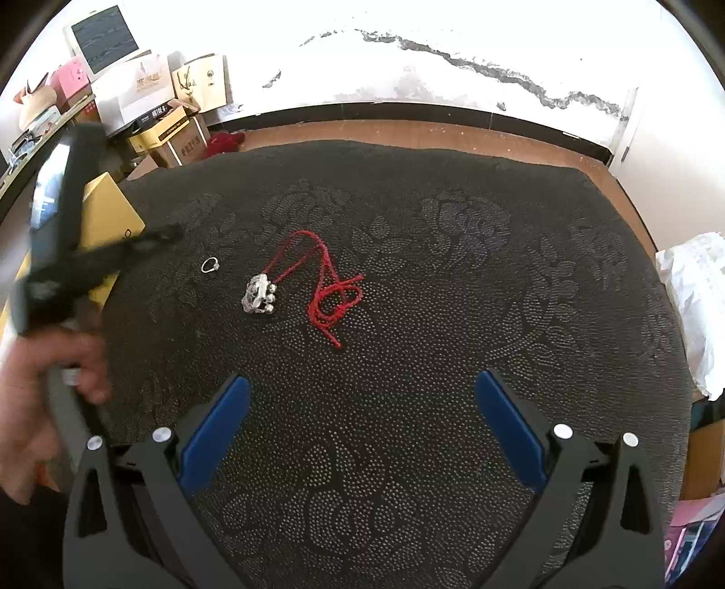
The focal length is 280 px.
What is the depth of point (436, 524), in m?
0.124
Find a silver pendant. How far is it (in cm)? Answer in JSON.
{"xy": [258, 299], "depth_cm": 20.6}
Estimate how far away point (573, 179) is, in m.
0.281
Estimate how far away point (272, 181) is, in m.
0.303
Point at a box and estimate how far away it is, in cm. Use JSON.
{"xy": [185, 146], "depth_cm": 107.8}
